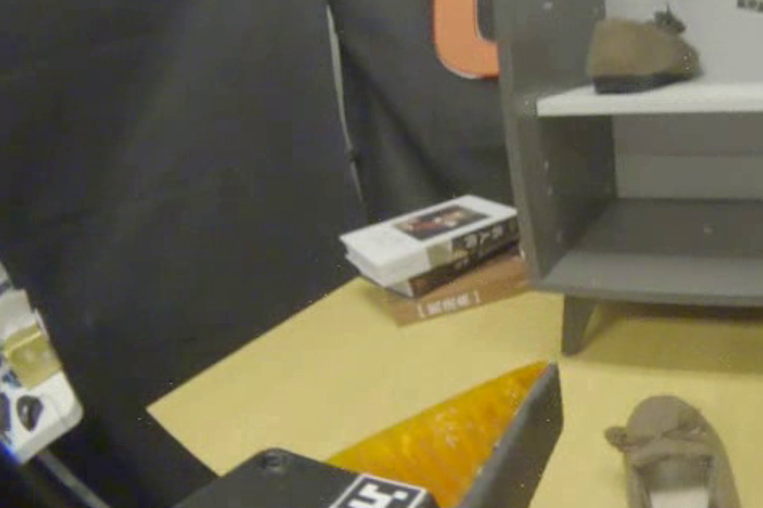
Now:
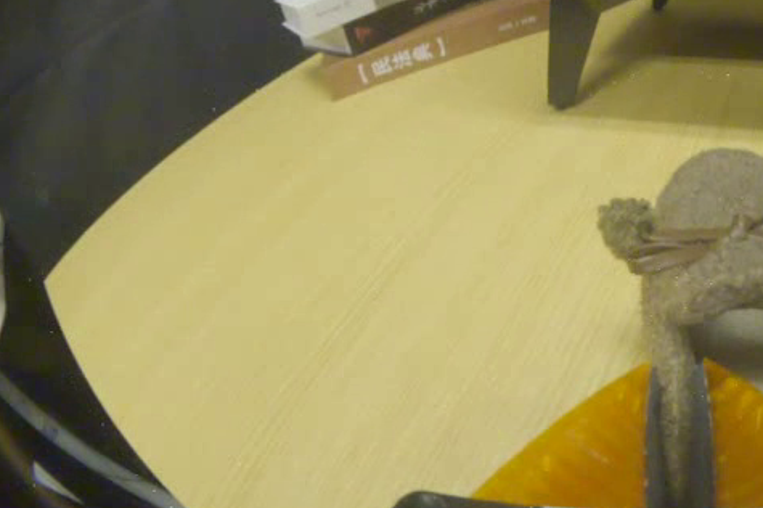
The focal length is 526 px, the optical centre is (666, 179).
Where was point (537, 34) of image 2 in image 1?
[544, 288]
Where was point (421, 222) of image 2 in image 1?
hidden
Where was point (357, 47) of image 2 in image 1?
[417, 292]
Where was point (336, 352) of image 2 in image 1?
hidden
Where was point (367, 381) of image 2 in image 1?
out of view
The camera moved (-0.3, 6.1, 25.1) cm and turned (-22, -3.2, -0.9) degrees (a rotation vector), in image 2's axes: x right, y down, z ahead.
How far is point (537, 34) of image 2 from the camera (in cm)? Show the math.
In image 1: (544, 288)
Lens distortion: too large to triangulate
Depth ≈ 52.1 cm
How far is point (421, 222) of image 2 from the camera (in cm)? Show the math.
In image 1: hidden, so can't triangulate
Depth ≈ 30.6 cm
